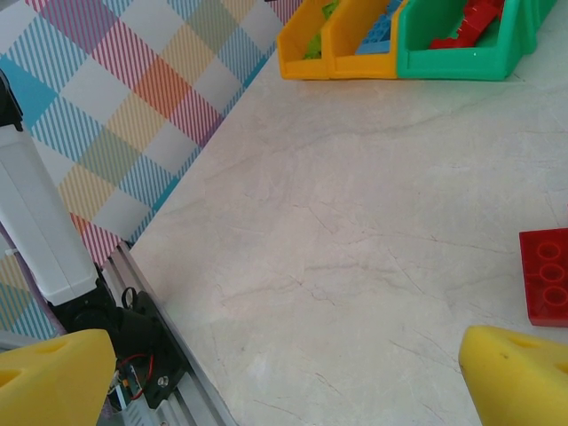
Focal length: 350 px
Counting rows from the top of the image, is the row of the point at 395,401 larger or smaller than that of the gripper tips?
larger

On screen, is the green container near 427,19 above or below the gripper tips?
above

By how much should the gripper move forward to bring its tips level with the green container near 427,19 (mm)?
392 millimeters

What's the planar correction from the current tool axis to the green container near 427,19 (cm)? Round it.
right: 17 centimeters, up: 10 centimeters

